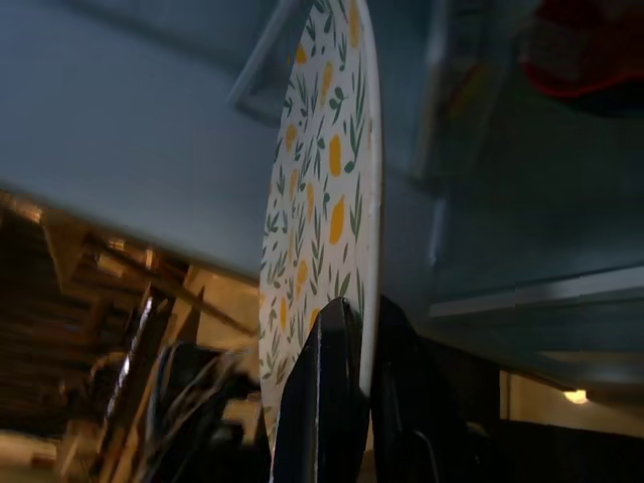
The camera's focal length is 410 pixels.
Query: Range to the spot at column 330, row 406? Roughly is fine.
Result: 7 cm
Query: How much is the distance from the spot at column 333, row 145 to the spot at column 330, row 406? Roughly is fine.
Result: 9 cm
Query: Does the spot at column 373, row 345 sit beyond the 17 cm mark from the camera? Write 1 for yes and 0 for no.
Result: 0
